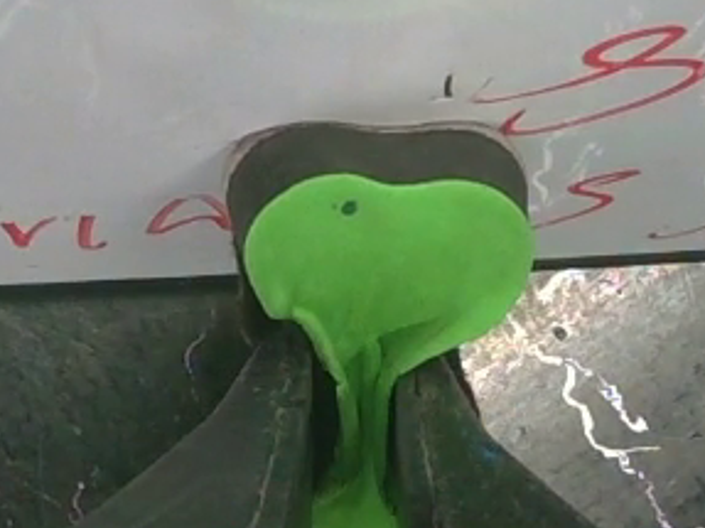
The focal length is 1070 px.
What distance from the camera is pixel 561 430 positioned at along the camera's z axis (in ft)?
0.715

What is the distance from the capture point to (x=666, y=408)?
0.722 ft

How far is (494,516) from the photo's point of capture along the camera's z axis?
0.083 meters

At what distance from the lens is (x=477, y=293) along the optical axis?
0.123 m

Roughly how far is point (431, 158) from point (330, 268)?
0.055 ft

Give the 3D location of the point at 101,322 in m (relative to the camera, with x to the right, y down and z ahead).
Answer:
(-0.048, 0.011, 0.205)

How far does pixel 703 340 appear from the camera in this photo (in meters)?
0.220

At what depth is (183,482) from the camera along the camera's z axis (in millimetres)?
92

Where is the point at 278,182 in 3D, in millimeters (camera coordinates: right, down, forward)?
(-8, -9, 116)

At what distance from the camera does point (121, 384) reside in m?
0.207

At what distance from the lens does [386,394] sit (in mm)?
127

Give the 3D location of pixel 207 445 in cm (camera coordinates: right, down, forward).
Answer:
(-1.4, 1.7, 10.1)

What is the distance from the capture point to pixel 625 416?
0.219m

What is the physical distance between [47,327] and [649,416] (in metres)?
0.122
